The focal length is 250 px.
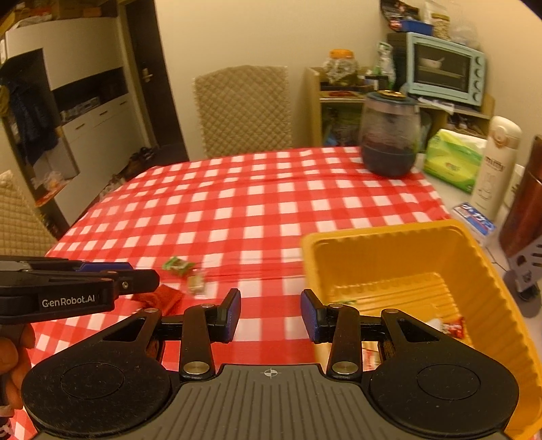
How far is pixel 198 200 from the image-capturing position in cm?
46.3

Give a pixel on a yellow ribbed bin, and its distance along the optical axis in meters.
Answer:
(423,264), 0.275 meters

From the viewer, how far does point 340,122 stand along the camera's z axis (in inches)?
47.75

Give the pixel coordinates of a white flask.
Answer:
[498,162]

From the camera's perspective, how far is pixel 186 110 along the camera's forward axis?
1.253m

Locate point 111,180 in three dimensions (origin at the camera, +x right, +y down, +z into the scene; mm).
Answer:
(-1647, -554, 2235)

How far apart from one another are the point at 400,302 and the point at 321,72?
113.2 cm

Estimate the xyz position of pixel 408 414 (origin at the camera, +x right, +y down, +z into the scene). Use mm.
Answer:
(28, 37, 36)

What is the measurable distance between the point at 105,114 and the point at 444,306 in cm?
291.8

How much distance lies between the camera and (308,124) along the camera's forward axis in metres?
1.258

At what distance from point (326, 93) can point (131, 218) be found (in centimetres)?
85.9

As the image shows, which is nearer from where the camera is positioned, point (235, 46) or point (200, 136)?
point (235, 46)

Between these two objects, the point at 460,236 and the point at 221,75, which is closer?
the point at 460,236

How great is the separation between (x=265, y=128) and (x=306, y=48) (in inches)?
19.61

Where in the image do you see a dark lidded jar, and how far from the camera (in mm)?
[390,135], 404 mm

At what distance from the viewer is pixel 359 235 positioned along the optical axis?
258 mm

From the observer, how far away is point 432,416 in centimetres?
3.4

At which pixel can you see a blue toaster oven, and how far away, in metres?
(444,68), 0.757 metres

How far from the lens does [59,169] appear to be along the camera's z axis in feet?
5.432

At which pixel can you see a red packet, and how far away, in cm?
[159, 298], 27.8 cm

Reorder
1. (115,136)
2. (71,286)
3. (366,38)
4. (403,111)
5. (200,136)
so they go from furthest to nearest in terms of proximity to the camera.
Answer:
1. (115,136)
2. (200,136)
3. (366,38)
4. (403,111)
5. (71,286)

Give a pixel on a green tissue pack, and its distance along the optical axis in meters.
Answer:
[451,159], 0.413 meters

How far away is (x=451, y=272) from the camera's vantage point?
254 millimetres
